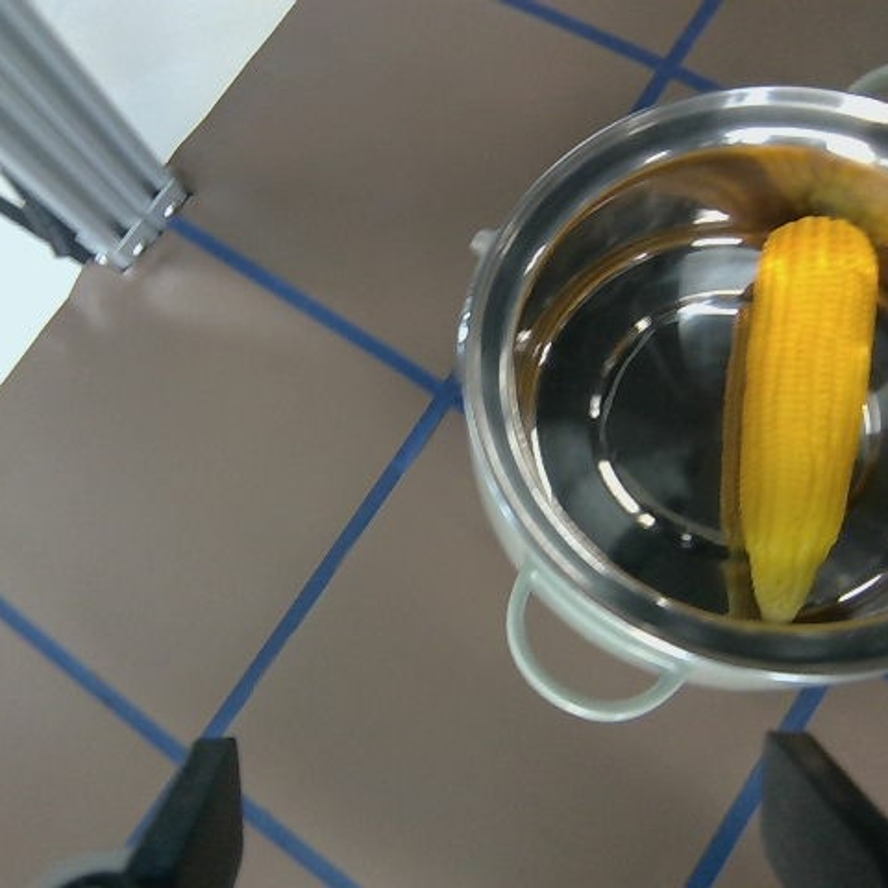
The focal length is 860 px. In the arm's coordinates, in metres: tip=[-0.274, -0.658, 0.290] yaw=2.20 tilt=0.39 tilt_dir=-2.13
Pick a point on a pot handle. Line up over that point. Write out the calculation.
Pot handle: at (589, 707)
Going straight down, the gripper lands at: (541, 702)
Gap right in the image ~ 0.021 m
Gap up in the image ~ 0.002 m
Image right, in the arm's axes = (cos(yaw), sin(yaw)) = (cos(2.20), sin(2.20)) = (-0.589, 0.808)
Image up, in the arm's axes = (-sin(yaw), cos(yaw)) = (-0.808, -0.589)
Move = gap right * image right + gap up * image up = 0.021 * (-0.589, 0.808) + 0.002 * (-0.808, -0.589) = (-0.014, 0.016) m
Target = tip + move = (-0.274, -0.658) + (-0.014, 0.016) = (-0.288, -0.642) m
Length of the move = sqrt((-0.014)**2 + 0.016**2) = 0.021 m
Lined up before the move (within 0.02 m)? 0.021 >= 0.02, so no
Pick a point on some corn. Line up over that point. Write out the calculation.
Corn: at (811, 337)
Going straight down, the gripper lands at: (541, 702)
Gap right in the image ~ 0.125 m
Gap up in the image ~ 0.151 m
Image right, in the arm's axes = (cos(yaw), sin(yaw)) = (cos(2.20), sin(2.20)) = (-0.589, 0.808)
Image up, in the arm's axes = (-sin(yaw), cos(yaw)) = (-0.808, -0.589)
Move = gap right * image right + gap up * image up = 0.125 * (-0.589, 0.808) + 0.151 * (-0.808, -0.589) = (-0.196, 0.012) m
Target = tip + move = (-0.274, -0.658) + (-0.196, 0.012) = (-0.470, -0.646) m
Length of the move = sqrt((-0.196)**2 + 0.012**2) = 0.196 m
Lined up before the move (within 0.02 m)? 0.196 >= 0.02, so no
